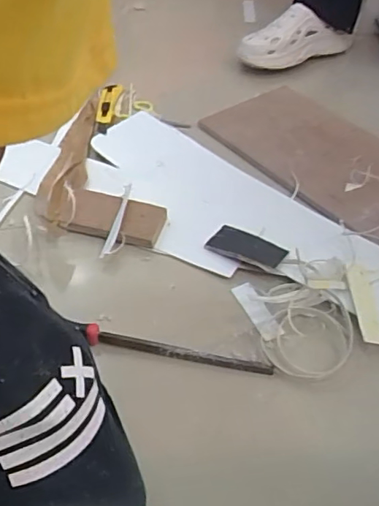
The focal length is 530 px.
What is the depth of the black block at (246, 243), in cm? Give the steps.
Edges: (211, 236), (281, 262)
Actual size ≈ 9.9 cm
Size in pixels = √((281 − 211)² + (262 − 236)²) = 75 px
Distance from the camera = focal length × actual size ÷ size in pixels = 530 × 9.9 ÷ 75 = 70.0 cm
